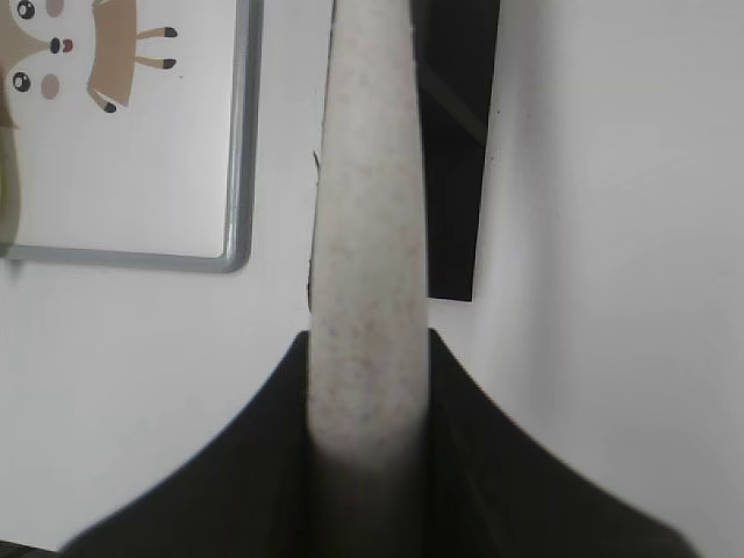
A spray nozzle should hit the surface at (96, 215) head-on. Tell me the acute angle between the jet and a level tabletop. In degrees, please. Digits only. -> 89
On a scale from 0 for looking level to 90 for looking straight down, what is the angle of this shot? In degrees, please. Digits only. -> 80
